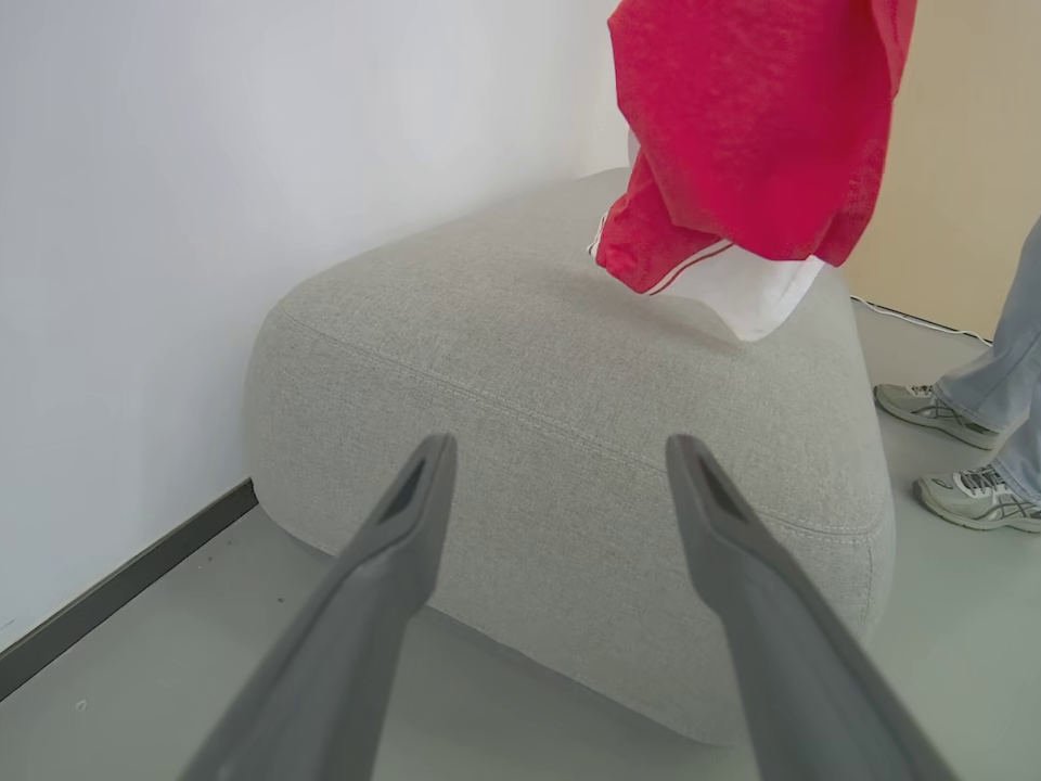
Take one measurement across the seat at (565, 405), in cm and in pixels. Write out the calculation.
True size ≈ 49.3 cm
Opposite edges: (313, 277), (891, 571)
Size in the image = √((891 − 313)² + (571 − 277)²) = 648 px
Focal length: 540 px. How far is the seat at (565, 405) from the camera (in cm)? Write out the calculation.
Depth = focal length × true size / size in the image = 540 × 49.3 / 648 = 41.1 cm
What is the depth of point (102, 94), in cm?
34.2
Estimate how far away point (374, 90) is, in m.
0.566
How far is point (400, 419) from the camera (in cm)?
38.7
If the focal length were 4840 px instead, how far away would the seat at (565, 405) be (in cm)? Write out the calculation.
Depth = focal length × true size / size in the image = 4840 × 49.3 / 648 = 368.2 cm
